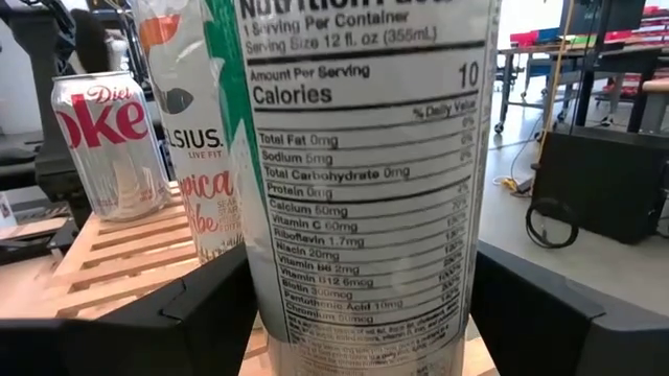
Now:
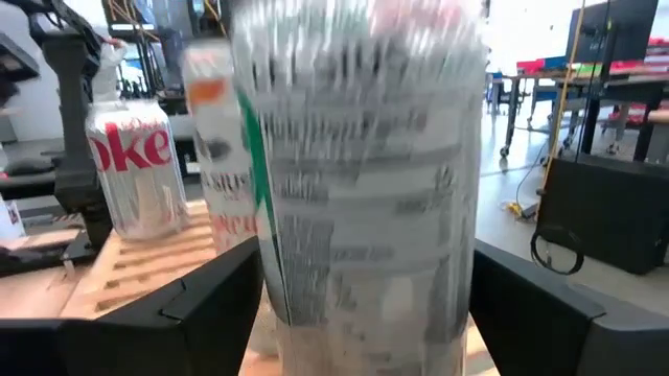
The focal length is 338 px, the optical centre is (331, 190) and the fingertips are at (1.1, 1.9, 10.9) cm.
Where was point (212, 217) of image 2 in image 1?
[180, 181]
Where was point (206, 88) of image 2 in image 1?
[157, 26]
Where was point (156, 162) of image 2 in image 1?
[131, 136]
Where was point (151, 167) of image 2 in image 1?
[125, 142]
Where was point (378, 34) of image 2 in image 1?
out of view
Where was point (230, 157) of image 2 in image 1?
[191, 106]
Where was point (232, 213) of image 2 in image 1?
[200, 173]
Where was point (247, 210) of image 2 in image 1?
[216, 168]
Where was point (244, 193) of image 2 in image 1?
[211, 149]
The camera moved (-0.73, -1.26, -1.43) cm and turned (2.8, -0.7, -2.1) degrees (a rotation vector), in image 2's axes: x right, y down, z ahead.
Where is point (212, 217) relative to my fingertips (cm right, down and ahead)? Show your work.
Match in image 1: (180, 181)
Lens distortion: small
Corrected for the turn = (180, 181) rotated by (-2.8, 0.7, 2.1) degrees = (185, 192)
Parallax in x = 185 − 212 = -27 px
Pixels from centre = 185 − 331 = -146 px
Depth = (focal length × move right − pixels from centre × move ahead) ÷ parallax = (338 × (-0.73) − (-146) × (-1.43)) ÷ (-27) = (-246.74 − 208.78) ÷ (-27) = -455.52 ÷ (-27) = 16.9 cm
Right of the camera = (x − centre x) × depth ÷ focal length = (212 − 331) × 16.9 ÷ 338 = -5.9 cm
Down from the camera = (y − centre y) × depth ÷ focal length = (217 − 190) × 16.9 ÷ 338 = 1.3 cm
Offset = (right, down, depth) − fingertips = (-5.9, 1.3, 16.9) − (1.1, 1.9, 10.9) = (-7.0, -0.6, 6.0) cm
If I closed now, would that point be between the fingertips? no
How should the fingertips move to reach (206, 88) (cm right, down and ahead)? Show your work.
Match in image 1: (157, 26)
Lens distortion: small
Corrected for the turn = (157, 26) rotated by (-2.8, 0.7, 2.1) degrees = (172, 41)
Parallax in y = 41 − 88 = -47 px
Pixels from centre = 41 − 190 = -149 px
Depth = (focal length × move down − pixels from centre × move ahead) ÷ parallax = (338 × (-1.26) − (-149) × (-1.43)) ÷ (-47) = (-425.88 − 213.07) ÷ (-47) = -638.95 ÷ (-47) = 13.6 cm
Right of the camera = (x − centre x) × depth ÷ focal length = (206 − 331) × 13.6 ÷ 338 = -5.0 cm
Down from the camera = (y − centre y) × depth ÷ focal length = (88 − 190) × 13.6 ÷ 338 = -4.1 cm
Offset = (right, down, depth) − fingertips = (-5.0, -4.1, 13.6) − (1.1, 1.9, 10.9) = (-6.1, -6.0, 2.7) cm
If I closed now, would that point be between the fingertips? no
